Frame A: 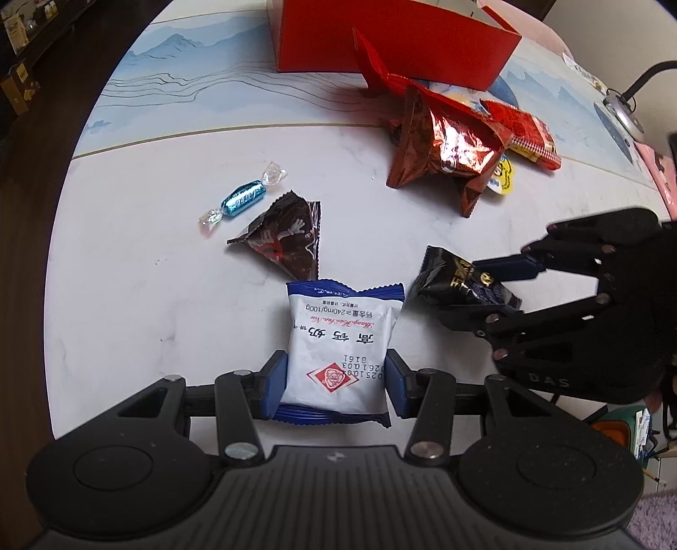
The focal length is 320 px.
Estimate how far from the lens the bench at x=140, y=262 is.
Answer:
Seen from the camera, the bench at x=140, y=262 lies at a depth of 19.6 cm.
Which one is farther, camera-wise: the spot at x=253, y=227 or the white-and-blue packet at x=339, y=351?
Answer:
Comparing the spot at x=253, y=227 with the white-and-blue packet at x=339, y=351, the object at greater depth is the spot at x=253, y=227.
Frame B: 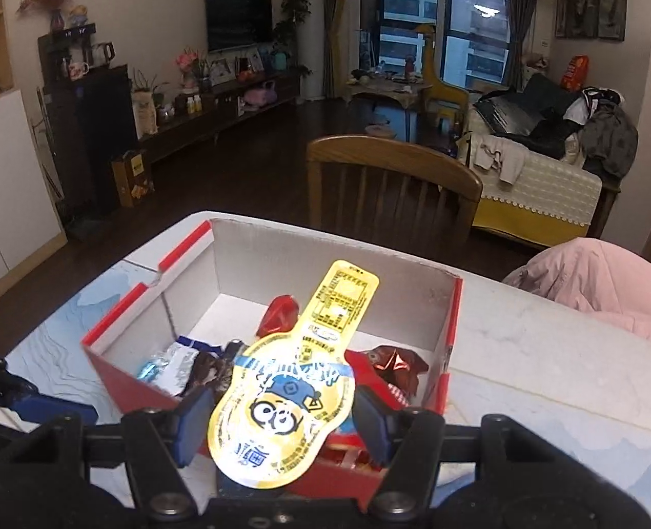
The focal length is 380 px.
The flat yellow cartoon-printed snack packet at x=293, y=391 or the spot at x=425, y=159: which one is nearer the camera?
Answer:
Between the spot at x=425, y=159 and the flat yellow cartoon-printed snack packet at x=293, y=391, the nearer to the camera turns out to be the flat yellow cartoon-printed snack packet at x=293, y=391.
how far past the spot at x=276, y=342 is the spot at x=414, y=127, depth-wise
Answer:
Behind the spot at x=276, y=342, at a greater camera distance, sits the spot at x=414, y=127, by 366.5 cm.
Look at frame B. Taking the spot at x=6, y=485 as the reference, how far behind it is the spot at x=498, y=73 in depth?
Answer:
The spot at x=498, y=73 is farther from the camera than the spot at x=6, y=485 by 391.9 cm.
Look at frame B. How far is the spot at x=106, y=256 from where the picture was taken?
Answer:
The estimated depth of the spot at x=106, y=256 from the camera is 181.9 cm.
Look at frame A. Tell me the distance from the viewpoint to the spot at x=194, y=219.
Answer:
From the look of it, the spot at x=194, y=219 is 21.4 cm from the camera.
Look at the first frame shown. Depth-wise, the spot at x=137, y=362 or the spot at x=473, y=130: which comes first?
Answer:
Of the spot at x=137, y=362 and the spot at x=473, y=130, nearest the camera position is the spot at x=137, y=362.
